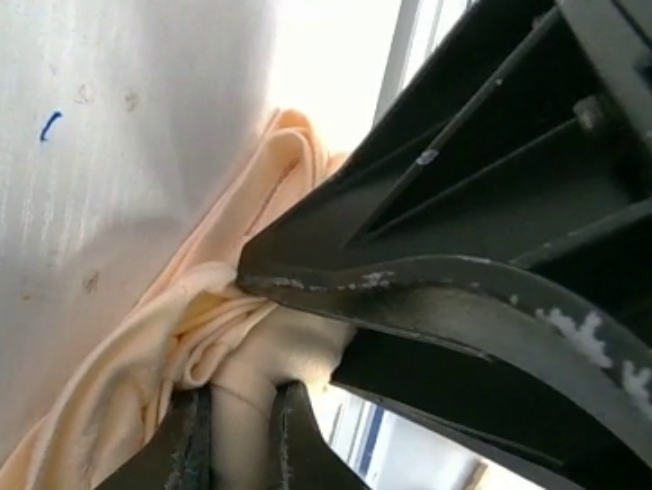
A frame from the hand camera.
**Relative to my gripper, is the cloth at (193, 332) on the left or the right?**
Left.

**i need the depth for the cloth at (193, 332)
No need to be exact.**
About 5 inches.

